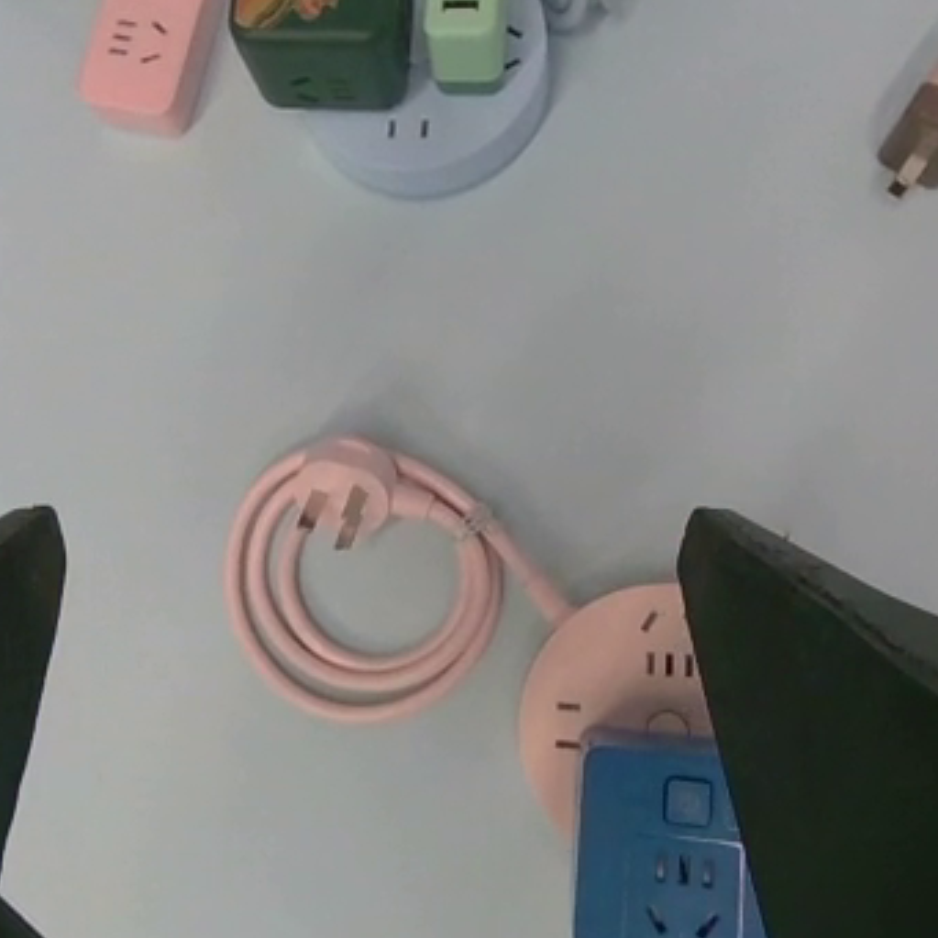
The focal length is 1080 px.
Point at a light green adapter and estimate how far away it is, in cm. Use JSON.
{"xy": [469, 9], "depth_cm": 37.4}
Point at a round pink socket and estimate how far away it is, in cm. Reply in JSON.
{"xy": [603, 716], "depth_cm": 36.6}
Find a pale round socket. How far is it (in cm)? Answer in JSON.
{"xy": [424, 138], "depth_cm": 41.8}
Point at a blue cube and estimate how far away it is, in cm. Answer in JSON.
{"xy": [667, 889], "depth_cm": 29.0}
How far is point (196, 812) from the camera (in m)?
0.410
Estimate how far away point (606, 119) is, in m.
0.435
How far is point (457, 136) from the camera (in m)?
0.416
